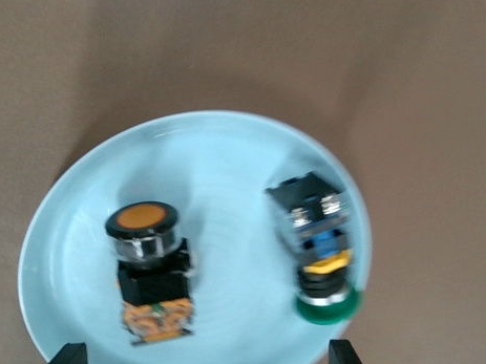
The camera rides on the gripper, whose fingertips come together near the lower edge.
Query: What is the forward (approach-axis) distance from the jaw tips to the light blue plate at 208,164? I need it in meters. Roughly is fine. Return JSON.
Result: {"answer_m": 0.05}
